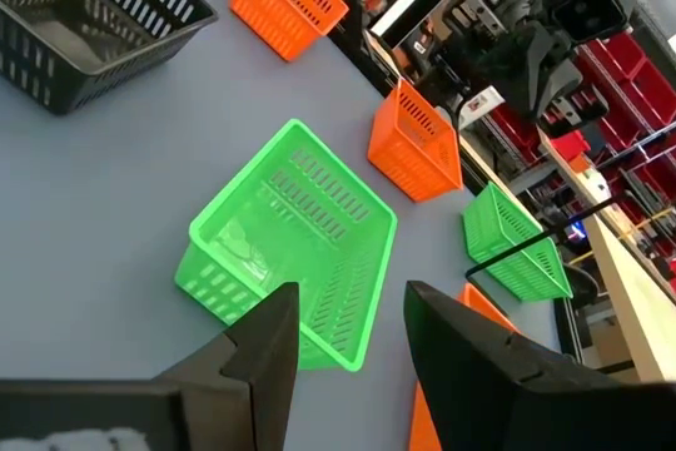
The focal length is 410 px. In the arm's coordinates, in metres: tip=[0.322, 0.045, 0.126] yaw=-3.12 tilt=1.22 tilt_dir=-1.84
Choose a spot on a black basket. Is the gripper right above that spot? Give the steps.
Black basket: pixel (114, 44)
Spot straight below the gripper: (146, 431)
Gap right in the picture ~ -0.108 m
Gap up in the picture ~ 0.254 m
Picture right, in the arm's axes = (cos(yaw), sin(yaw)) = (cos(-3.12), sin(-3.12)) = (-1.000, -0.022)
Picture up, in the arm's axes = (-sin(yaw), cos(yaw)) = (0.022, -1.000)
Move = gap right * picture right + gap up * picture up = -0.108 * (-1.000, -0.022) + 0.254 * (0.022, -1.000) = (0.114, -0.252) m
Goal = tip + move = (0.322, 0.045) + (0.114, -0.252) = (0.436, -0.207) m
Length of the move = sqrt(0.114**2 + (-0.252)**2) = 0.277 m
Lined up (within 0.02 m)? 0.277 >= 0.02, so no
